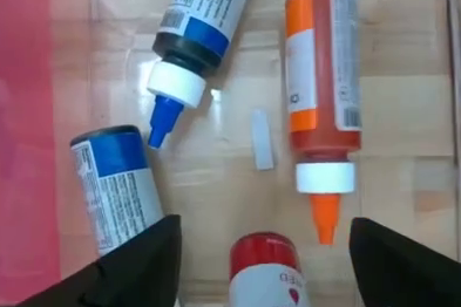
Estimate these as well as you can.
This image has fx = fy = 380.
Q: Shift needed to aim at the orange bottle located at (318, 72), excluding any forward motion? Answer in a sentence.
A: The sideways and vertical offset from the gripper's axis to the orange bottle located at (318, 72) is 2.9 cm to the right and 3.5 cm up.
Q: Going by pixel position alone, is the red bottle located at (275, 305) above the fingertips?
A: No.
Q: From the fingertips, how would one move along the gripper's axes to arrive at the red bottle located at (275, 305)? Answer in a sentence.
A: Measured from the fingertips in the gripper frame, the red bottle located at (275, 305) lies 0.6 cm to the right, 4.7 cm down and 2.5 cm forward.
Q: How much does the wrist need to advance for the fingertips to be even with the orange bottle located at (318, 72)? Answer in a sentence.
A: Along the tool axis, the orange bottle located at (318, 72) sits beyond the tool tip by 8.2 cm.
